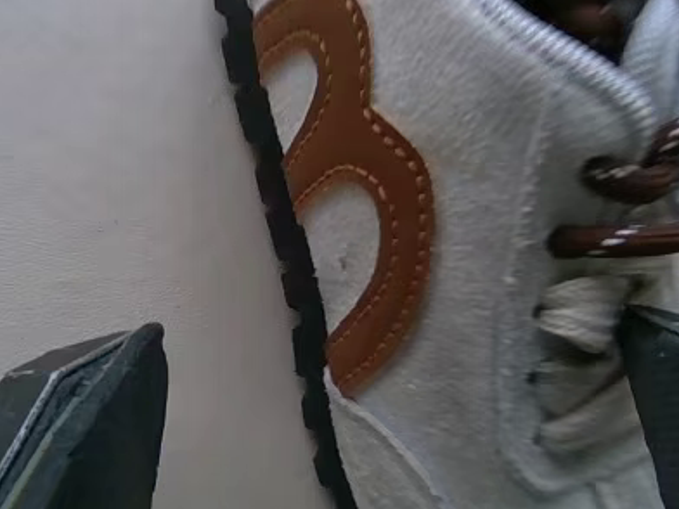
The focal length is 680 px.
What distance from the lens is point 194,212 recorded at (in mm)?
147

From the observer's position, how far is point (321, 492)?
0.476 feet

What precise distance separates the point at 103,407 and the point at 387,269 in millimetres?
58

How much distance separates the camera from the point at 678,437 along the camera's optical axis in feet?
0.278

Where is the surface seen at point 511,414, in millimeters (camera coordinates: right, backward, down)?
(27, -107, 25)

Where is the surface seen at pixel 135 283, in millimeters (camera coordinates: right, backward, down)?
(-41, -138, 6)

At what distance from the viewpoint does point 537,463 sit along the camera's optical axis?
0.358ft

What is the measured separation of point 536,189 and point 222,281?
7.3 centimetres

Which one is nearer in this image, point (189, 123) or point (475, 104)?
point (475, 104)

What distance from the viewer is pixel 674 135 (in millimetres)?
94

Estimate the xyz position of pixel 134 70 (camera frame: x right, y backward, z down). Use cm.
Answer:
(-4.3, -14.6, -3.9)

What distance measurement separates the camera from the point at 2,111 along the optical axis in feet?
0.438

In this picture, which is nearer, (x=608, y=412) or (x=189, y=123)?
(x=608, y=412)

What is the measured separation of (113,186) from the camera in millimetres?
140

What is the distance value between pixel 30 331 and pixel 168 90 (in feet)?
0.191

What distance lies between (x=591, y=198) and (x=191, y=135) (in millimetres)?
87

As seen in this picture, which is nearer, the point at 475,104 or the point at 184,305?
the point at 475,104

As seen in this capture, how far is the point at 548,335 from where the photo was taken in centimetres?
10.3

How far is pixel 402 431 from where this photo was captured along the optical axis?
0.119 metres

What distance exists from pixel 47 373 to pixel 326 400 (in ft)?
0.255

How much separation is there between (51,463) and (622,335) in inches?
3.12
